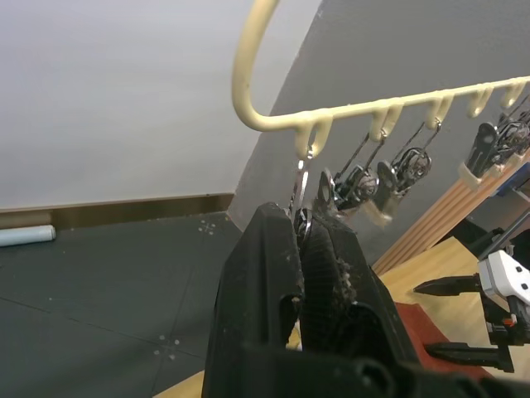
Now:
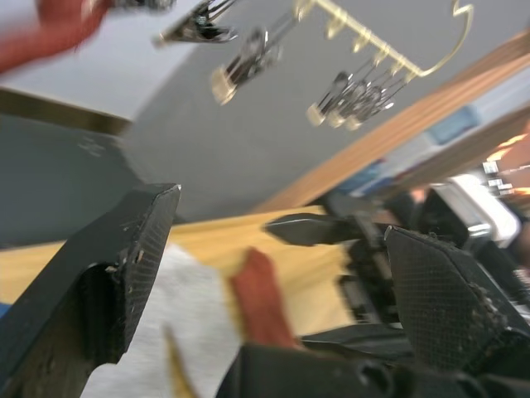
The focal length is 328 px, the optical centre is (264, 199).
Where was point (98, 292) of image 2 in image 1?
on the gripper
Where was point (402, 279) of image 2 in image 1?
on the gripper
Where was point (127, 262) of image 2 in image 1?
on the gripper
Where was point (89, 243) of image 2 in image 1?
on the gripper
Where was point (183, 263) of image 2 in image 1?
hidden
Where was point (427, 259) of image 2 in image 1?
on the gripper
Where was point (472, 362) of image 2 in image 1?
on the gripper
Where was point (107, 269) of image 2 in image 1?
on the gripper
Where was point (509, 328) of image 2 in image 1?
on the gripper
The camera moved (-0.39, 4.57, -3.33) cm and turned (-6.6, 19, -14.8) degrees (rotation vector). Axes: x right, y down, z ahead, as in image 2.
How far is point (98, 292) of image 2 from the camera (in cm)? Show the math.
Match in image 1: it moves with the camera, so can't triangulate
Depth by eye ≈ 6.2 cm
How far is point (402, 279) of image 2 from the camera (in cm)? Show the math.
Match in image 1: it moves with the camera, so can't triangulate
Depth by eye ≈ 9.9 cm
